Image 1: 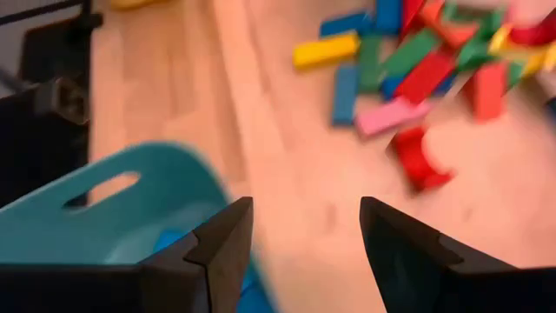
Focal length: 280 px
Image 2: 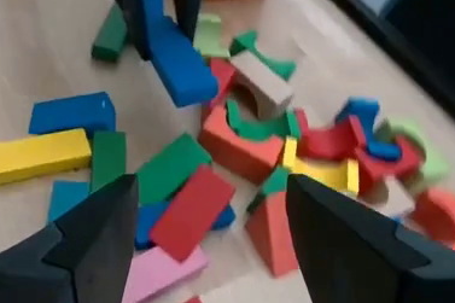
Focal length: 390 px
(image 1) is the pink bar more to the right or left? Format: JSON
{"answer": "right"}

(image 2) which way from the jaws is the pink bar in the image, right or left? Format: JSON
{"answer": "left"}

